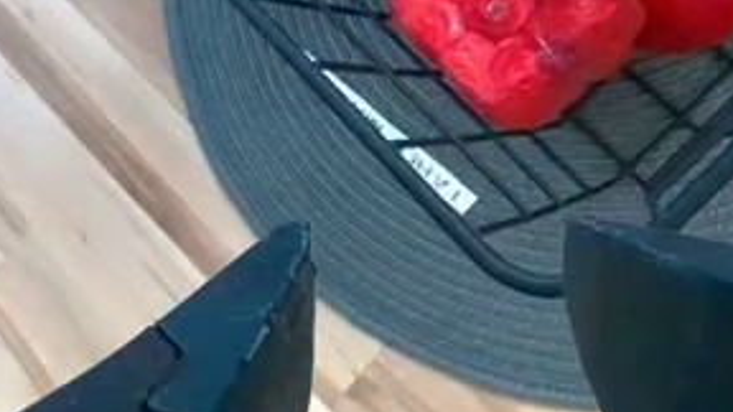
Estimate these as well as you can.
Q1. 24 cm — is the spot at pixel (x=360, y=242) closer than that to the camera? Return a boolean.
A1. False

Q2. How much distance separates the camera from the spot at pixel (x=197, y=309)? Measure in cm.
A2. ~7.9 cm.

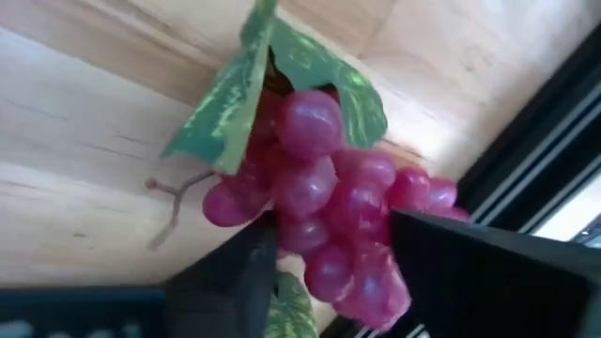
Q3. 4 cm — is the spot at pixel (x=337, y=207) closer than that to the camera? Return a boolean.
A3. False

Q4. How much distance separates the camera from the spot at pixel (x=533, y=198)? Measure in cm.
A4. ~18.8 cm.

